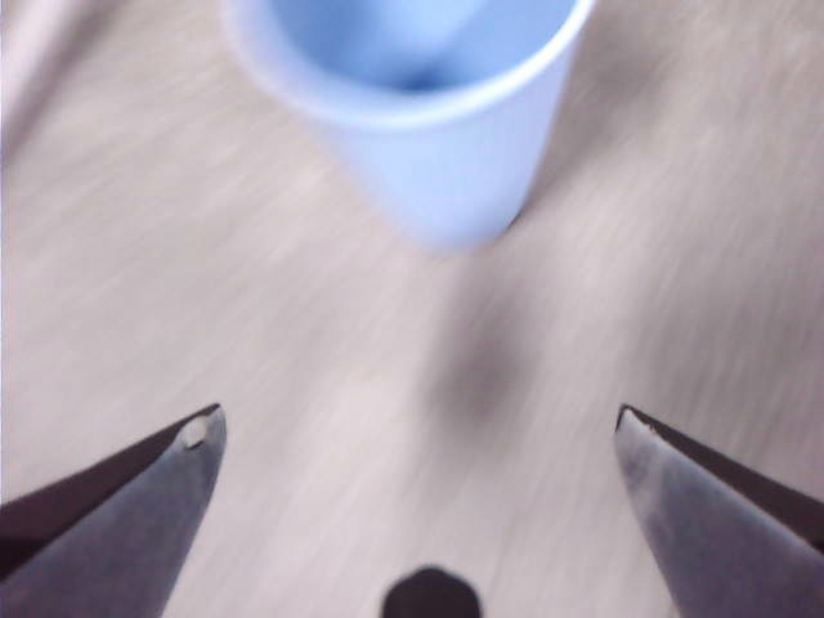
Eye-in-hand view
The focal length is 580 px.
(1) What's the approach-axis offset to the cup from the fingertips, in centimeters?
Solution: 10.1 centimetres
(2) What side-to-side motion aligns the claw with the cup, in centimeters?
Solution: left by 1.6 centimetres
